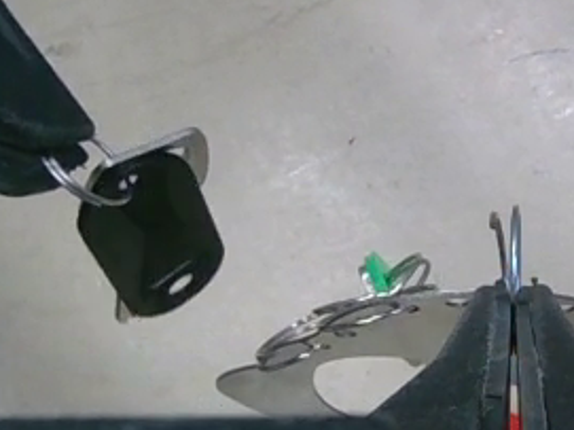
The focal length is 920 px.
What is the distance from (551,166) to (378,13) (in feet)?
0.36

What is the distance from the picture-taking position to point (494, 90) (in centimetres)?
39.9

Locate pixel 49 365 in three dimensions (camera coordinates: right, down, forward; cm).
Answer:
(-8.8, 5.7, 39.8)

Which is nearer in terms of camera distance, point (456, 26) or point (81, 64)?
point (456, 26)

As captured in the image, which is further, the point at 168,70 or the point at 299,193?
the point at 168,70

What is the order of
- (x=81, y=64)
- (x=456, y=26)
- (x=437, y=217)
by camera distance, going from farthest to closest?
(x=81, y=64)
(x=456, y=26)
(x=437, y=217)

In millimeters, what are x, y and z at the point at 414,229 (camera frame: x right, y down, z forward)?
(53, 6, 385)

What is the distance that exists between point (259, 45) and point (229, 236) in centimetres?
9.1

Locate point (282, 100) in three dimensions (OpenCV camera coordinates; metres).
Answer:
(-0.001, -0.051, 0.419)

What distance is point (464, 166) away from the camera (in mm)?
390

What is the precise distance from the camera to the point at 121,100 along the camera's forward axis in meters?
0.43

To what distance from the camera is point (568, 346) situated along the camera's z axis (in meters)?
0.11

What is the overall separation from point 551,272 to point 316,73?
13.9 centimetres

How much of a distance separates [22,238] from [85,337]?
5.3 centimetres

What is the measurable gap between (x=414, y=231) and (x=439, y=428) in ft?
0.99

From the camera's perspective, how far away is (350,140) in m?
0.41

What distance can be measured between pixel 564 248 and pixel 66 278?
20.2cm

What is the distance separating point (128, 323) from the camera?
15.65 inches

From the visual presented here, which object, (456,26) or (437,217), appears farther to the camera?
(456,26)

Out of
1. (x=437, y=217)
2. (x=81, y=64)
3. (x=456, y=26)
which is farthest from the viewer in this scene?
(x=81, y=64)

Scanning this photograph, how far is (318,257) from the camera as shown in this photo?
39.0 cm

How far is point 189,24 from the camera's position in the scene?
44.2 centimetres

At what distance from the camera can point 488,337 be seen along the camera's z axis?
0.11 metres
